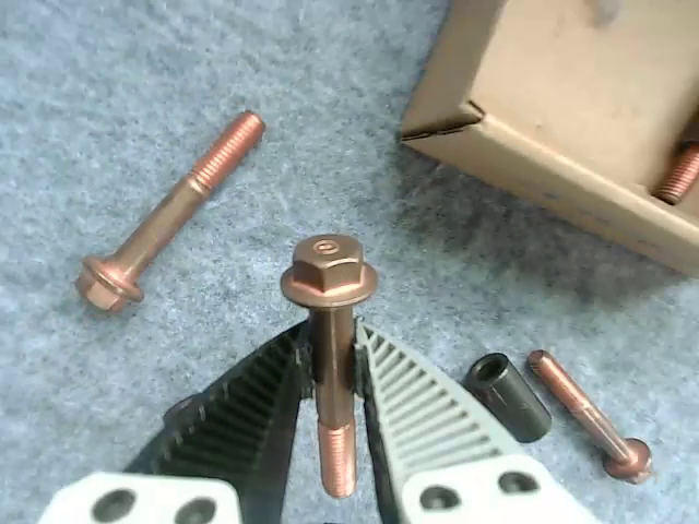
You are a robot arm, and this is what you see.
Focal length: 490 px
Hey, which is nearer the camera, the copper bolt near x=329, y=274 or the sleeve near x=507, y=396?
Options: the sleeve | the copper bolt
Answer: the copper bolt
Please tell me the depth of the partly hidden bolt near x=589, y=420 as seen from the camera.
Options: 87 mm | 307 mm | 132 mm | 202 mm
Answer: 202 mm
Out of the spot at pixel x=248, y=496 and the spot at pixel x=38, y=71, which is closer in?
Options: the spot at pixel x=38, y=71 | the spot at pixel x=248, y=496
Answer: the spot at pixel x=248, y=496
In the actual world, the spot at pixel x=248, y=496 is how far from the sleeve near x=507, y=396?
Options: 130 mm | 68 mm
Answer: 130 mm
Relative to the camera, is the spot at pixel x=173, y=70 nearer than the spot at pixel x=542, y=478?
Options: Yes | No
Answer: No
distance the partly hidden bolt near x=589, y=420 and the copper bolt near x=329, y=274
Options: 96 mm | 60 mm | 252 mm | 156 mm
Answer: 156 mm
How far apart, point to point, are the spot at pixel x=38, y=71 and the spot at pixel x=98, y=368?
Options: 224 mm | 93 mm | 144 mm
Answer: 93 mm
